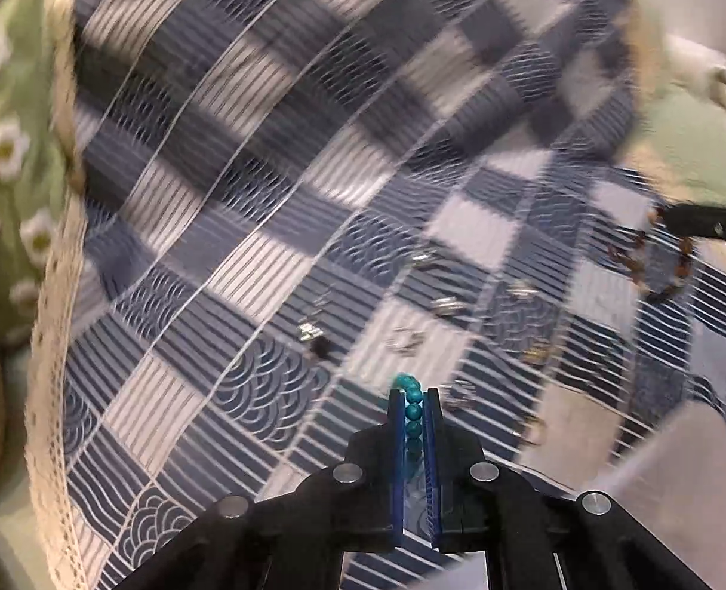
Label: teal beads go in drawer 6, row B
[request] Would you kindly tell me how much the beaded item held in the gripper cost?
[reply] I'm sorry, but I can't tell its price from the photo.
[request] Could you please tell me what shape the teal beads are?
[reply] The teal beads are round.
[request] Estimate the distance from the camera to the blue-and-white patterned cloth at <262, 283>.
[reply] 0.31 m.
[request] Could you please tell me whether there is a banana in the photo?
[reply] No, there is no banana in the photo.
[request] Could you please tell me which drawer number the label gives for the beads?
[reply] Drawer 6.
